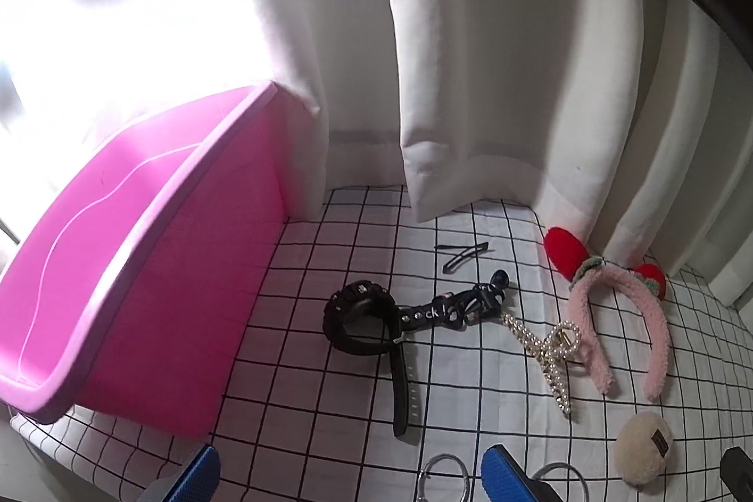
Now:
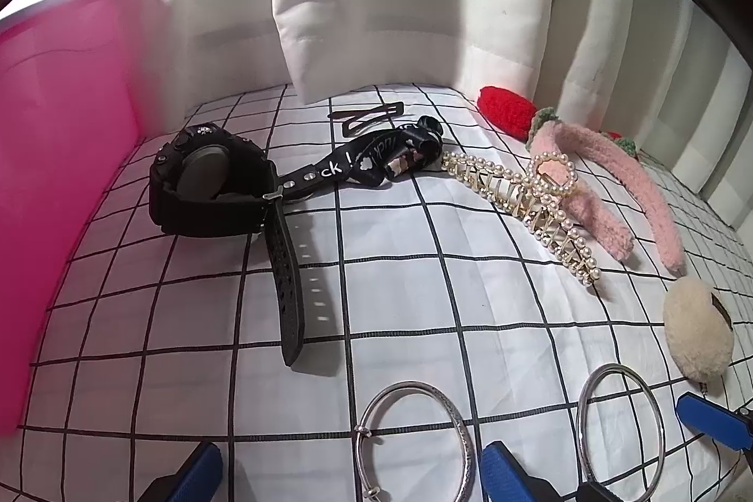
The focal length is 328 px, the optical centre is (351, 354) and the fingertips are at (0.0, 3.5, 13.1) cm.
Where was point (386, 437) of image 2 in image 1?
[432, 476]
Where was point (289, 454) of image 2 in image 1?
[388, 475]
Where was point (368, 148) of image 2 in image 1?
[456, 305]
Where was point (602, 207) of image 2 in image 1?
[600, 353]
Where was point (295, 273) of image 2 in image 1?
[405, 388]
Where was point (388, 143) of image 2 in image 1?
[469, 299]
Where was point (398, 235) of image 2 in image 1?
[462, 370]
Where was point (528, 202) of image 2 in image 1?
[542, 355]
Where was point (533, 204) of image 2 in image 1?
[545, 357]
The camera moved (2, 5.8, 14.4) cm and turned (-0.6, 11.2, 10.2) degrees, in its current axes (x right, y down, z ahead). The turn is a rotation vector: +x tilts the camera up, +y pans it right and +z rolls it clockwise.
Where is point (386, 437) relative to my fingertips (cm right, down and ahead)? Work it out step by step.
Same point in image 1: (432, 476)
Lens distortion: too large to triangulate
Depth ≈ 11.7 cm
Right of the camera = (x − centre x) × depth / focal length = (386 − 351) × 11.7 / 328 = 1.2 cm
Down from the camera = (y − centre y) × depth / focal length = (437 − 354) × 11.7 / 328 = 3.0 cm
Offset = (right, down, depth) − fingertips = (1.2, 3.0, 11.7) − (0.0, 3.5, 13.1) = (1.2, -0.5, -1.4) cm
Between the fingers? yes
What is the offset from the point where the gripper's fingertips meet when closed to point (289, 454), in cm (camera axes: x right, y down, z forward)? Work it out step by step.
Same point in image 1: (388, 475)
Lens distortion: too large to triangulate
Depth ≈ 11.4 cm
Right of the camera = (x − centre x) × depth / focal length = (289 − 351) × 11.4 / 328 = -2.2 cm
Down from the camera = (y − centre y) × depth / focal length = (454 − 354) × 11.4 / 328 = 3.5 cm
Offset = (right, down, depth) − fingertips = (-2.2, 3.5, 11.4) − (0.0, 3.5, 13.1) = (-2.2, 0.0, -1.7) cm
Between the fingers? maybe
